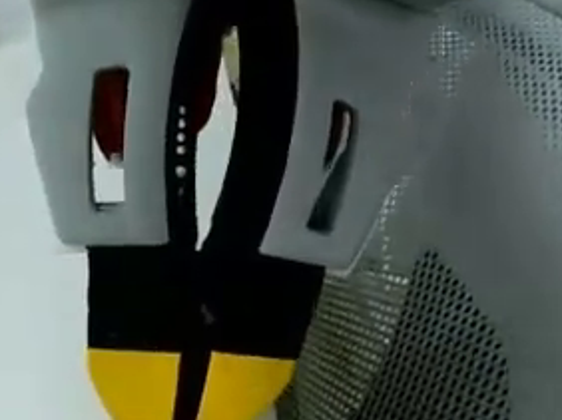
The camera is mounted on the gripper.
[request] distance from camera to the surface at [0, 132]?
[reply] Looks like 26.9 centimetres.
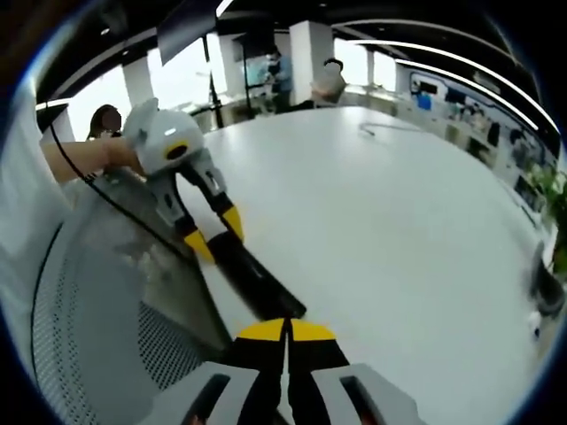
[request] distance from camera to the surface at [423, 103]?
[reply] Looks like 170.2 centimetres.
